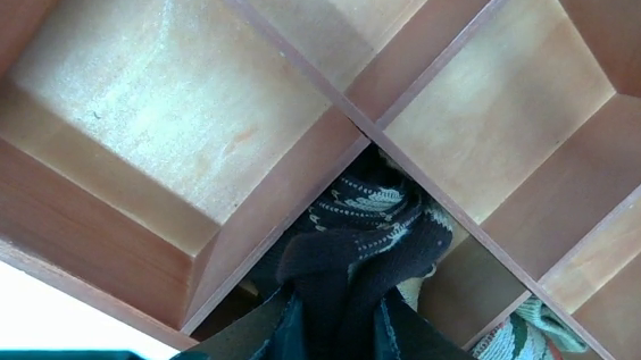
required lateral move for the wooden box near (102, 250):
Left
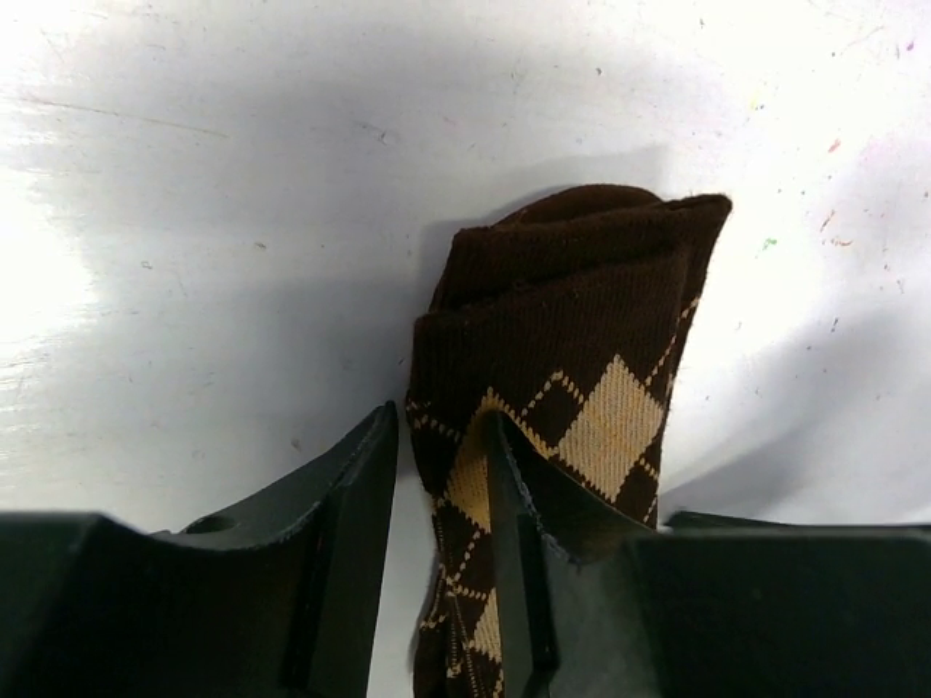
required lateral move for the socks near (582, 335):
Right
